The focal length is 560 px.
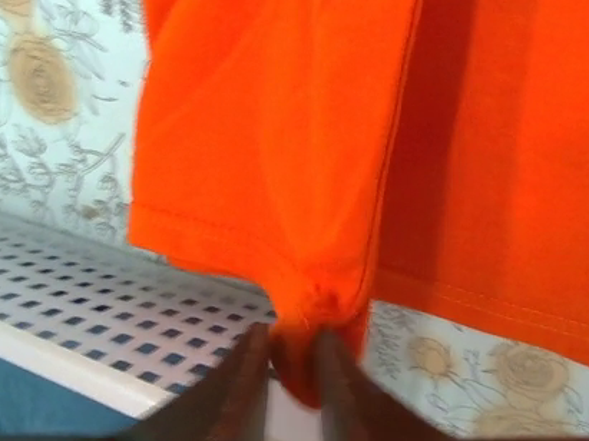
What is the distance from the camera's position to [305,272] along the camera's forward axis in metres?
0.158

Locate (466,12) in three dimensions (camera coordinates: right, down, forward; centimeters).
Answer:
(4.9, -5.9, 16.4)

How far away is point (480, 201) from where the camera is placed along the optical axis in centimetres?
18.7

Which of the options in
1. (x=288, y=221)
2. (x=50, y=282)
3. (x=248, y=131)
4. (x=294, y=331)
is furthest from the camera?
(x=50, y=282)

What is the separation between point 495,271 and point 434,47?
78mm

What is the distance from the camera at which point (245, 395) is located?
0.093 metres

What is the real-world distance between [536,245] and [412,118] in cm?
5.9

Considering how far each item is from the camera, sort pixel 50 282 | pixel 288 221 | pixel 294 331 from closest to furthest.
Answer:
pixel 294 331 < pixel 288 221 < pixel 50 282

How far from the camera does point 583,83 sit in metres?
0.160

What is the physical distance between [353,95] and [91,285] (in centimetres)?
13.3

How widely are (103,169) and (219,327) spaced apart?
0.106m

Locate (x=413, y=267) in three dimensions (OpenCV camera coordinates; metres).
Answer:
(0.044, 0.017, 0.208)

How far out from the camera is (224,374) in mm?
104

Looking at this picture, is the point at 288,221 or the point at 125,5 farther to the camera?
the point at 125,5

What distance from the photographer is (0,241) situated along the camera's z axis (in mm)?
262

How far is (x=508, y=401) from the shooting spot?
22.3cm

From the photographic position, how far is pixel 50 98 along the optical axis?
0.259 metres

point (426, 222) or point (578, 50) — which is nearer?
point (578, 50)

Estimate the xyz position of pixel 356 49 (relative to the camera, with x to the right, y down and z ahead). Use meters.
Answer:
(0.016, -0.045, 0.153)

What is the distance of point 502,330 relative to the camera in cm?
20.5

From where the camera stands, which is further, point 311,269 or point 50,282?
point 50,282

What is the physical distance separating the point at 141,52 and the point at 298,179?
10.1cm

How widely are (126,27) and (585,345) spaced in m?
0.208
